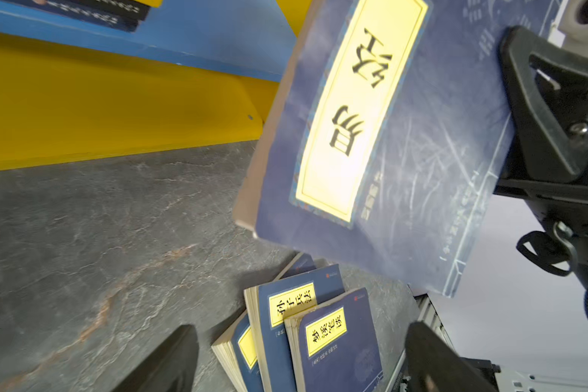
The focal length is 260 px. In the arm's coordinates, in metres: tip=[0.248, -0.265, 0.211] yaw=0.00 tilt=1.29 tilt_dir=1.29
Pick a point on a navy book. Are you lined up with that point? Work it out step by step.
Navy book: pixel (382, 148)
Spot straight below the gripper: (125, 390)
Offset right in the picture ≈ 0.006 m
Offset up in the picture ≈ 0.063 m
Picture right, in the arm's axes = (cos(yaw), sin(yaw)) = (cos(0.00), sin(0.00)) = (1.000, 0.000)
Picture up, in the arm's axes = (-sin(yaw), cos(yaw)) = (0.000, 1.000)
Move = offset right × picture right + offset up × picture up = 0.006 × (1.000, 0.000) + 0.063 × (0.000, 1.000) = (0.006, 0.063) m
Target = tip + move = (0.248, -0.265) + (0.006, 0.063) = (0.254, -0.202) m
Length of the move = √(0.006² + 0.063²) = 0.063 m
Lined up (within 0.02 m)? 0.063 ≥ 0.02, so no
